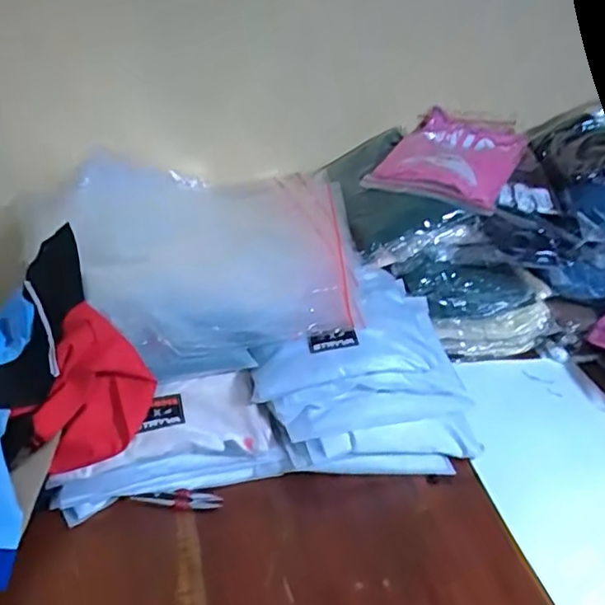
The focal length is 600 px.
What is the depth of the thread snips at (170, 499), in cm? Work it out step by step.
Opposite edges: (130, 496), (223, 505)
True size: about 10.0 cm
Size in the image = sqrt((223 - 130)^2 + (505 - 496)^2) = 93 px
Distance from the camera = focal length * true size / size in the image = 600 * 10.0 / 93 = 64.5 cm
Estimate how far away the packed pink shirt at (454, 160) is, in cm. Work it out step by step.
Opposite edges: (361, 184), (526, 140)
True size: about 27.4 cm
Size in the image = sqrt((526 - 361)^2 + (184 - 140)^2) = 171 px
Distance from the camera = focal length * true size / size in the image = 600 * 27.4 / 171 = 96.1 cm
